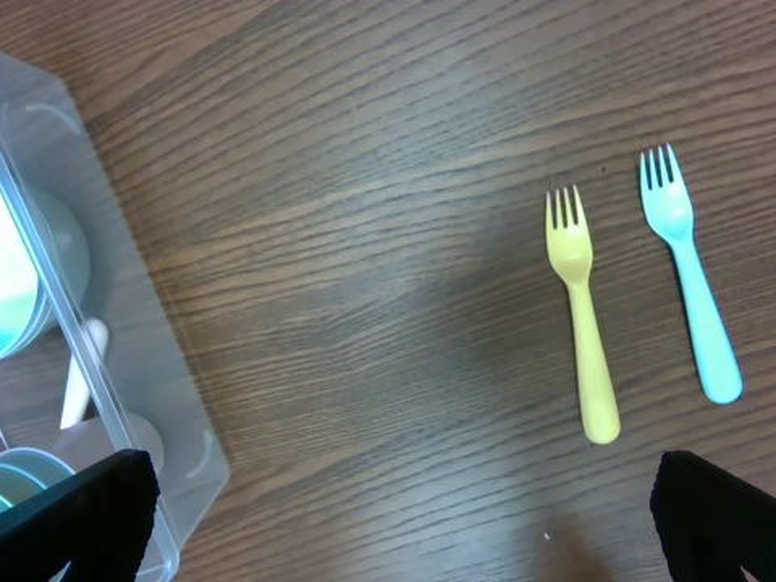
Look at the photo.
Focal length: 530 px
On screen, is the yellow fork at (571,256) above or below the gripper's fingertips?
Above.

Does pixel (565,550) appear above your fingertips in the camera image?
No.

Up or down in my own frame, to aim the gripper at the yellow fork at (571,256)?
Down.

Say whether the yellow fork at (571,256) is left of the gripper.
No.

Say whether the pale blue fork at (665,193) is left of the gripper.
No.

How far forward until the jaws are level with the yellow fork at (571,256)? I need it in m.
About 0.218 metres.

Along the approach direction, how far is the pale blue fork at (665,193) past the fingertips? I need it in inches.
About 8.8 inches.

